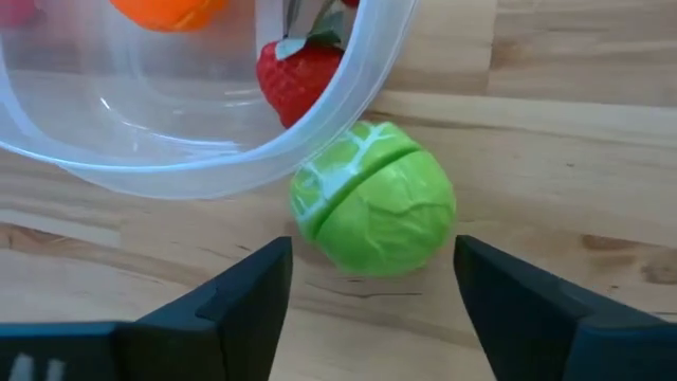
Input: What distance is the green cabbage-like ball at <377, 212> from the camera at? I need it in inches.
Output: 4.0 inches
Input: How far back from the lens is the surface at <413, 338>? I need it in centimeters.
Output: 13.9 centimeters
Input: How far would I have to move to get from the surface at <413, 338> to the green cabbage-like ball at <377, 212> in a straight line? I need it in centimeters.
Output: 6.7 centimeters
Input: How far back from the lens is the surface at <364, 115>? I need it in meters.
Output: 0.138 meters
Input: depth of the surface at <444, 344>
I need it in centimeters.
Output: 13.5 centimeters
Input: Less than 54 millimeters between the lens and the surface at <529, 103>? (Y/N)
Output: N
